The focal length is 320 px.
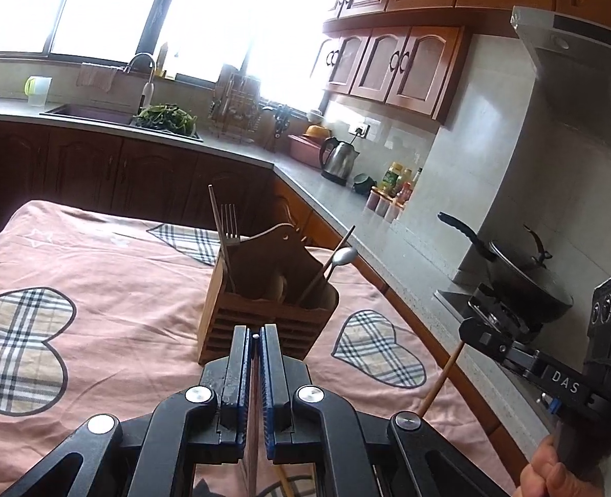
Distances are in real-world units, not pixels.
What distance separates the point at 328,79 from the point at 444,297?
4.708ft

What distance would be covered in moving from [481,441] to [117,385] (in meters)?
0.565

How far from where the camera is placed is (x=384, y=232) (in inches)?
43.71

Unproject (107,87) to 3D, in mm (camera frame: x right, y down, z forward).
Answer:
(-1059, -918, 1342)

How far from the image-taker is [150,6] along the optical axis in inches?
53.42

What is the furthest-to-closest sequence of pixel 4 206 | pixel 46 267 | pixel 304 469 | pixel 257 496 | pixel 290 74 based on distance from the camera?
pixel 290 74
pixel 4 206
pixel 46 267
pixel 304 469
pixel 257 496

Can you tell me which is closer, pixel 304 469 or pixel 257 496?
pixel 257 496

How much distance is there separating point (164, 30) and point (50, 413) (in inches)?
82.06

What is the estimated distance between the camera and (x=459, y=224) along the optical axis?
73.5 cm

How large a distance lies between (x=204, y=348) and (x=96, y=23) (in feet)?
6.848

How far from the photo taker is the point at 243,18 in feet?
5.413

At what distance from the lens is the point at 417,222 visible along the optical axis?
1.111 meters

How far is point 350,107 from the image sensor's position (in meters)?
1.931

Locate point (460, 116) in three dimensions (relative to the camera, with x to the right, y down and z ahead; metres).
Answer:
(0.577, -0.466, 0.970)

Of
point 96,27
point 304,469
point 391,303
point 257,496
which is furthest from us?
point 96,27

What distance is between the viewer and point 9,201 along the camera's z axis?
37.32 inches

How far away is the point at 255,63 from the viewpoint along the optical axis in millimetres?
1836

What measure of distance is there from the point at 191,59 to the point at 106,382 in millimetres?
1985

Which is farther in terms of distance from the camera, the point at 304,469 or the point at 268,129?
the point at 268,129

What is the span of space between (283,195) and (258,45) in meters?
1.227

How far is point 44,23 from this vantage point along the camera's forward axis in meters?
1.052

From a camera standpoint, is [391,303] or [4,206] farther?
[4,206]

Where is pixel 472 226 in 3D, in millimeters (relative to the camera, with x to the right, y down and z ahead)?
(540, -71, 914)
